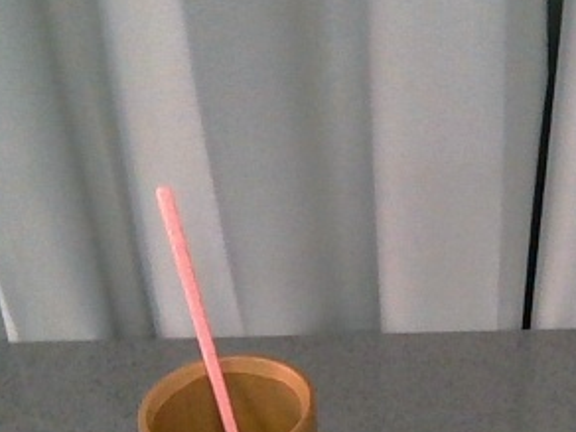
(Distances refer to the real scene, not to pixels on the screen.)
point [58, 162] to point [198, 16] straight line: 16.8 cm.
point [241, 152] observed depth: 59.9 cm.
camera depth of point [198, 16]: 54.9 cm.
point [346, 66] camera distance: 60.2 cm.
sensor-to-point [194, 97] distance: 57.1 cm.
point [255, 60] camera depth: 57.6 cm.
point [58, 162] distance from viewpoint: 63.0 cm.
